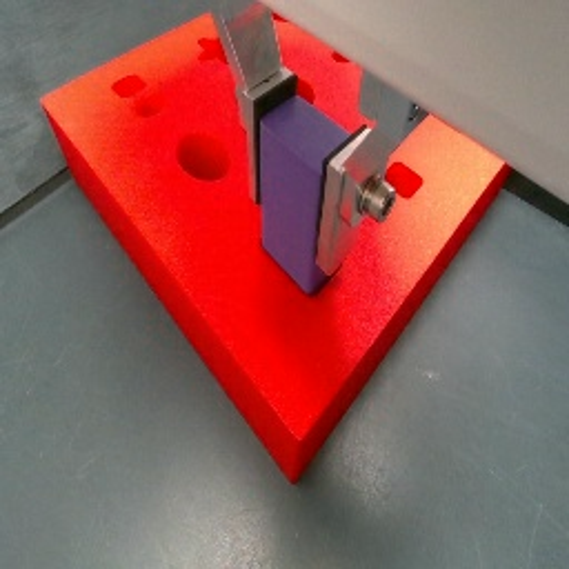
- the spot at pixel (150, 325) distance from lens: 204 mm
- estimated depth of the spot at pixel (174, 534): 155 mm
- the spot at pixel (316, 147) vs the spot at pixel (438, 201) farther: the spot at pixel (438, 201)
